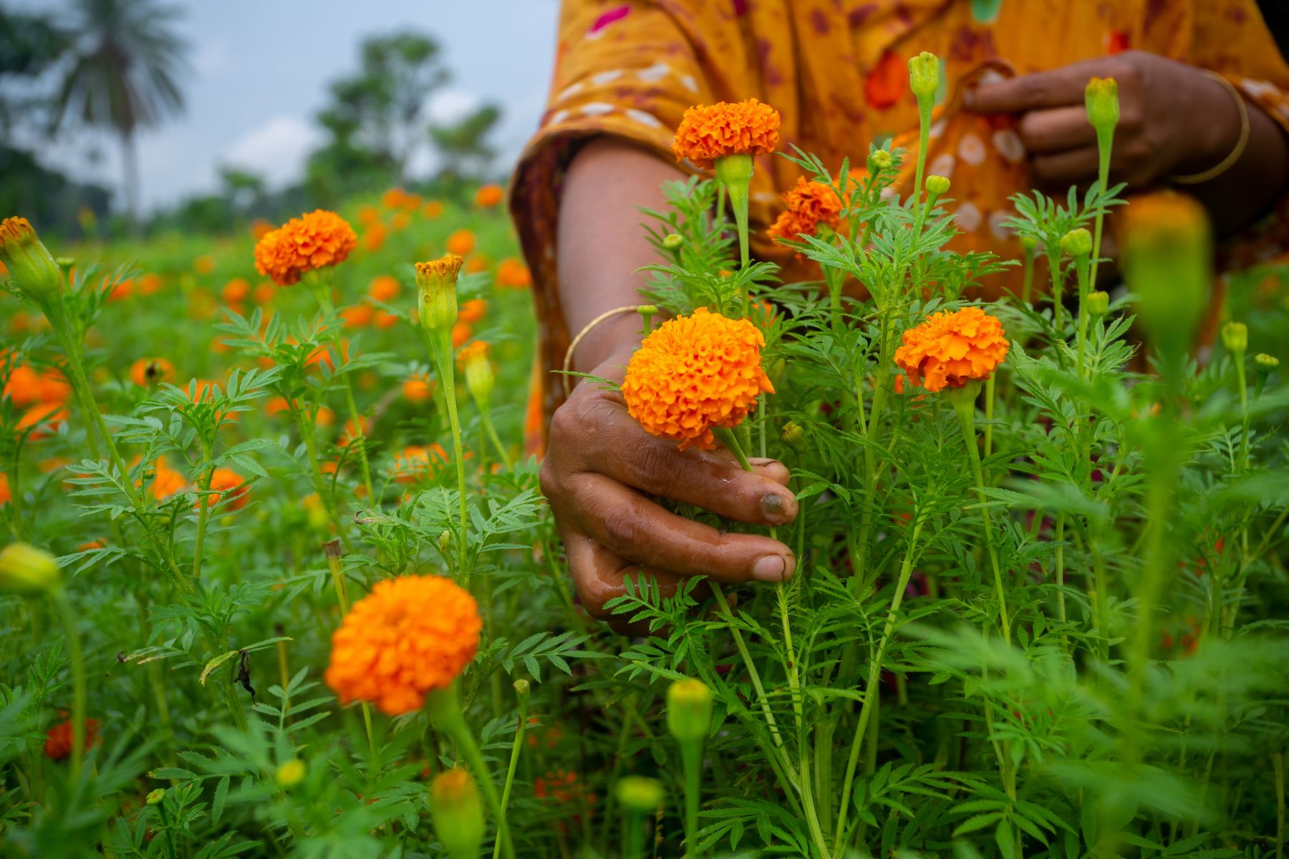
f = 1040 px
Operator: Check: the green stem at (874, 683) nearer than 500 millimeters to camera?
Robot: yes
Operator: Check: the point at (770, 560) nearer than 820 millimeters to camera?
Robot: yes
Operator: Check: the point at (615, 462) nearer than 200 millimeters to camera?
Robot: no
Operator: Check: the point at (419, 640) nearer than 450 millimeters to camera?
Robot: yes
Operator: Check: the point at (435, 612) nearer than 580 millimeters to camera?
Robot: yes
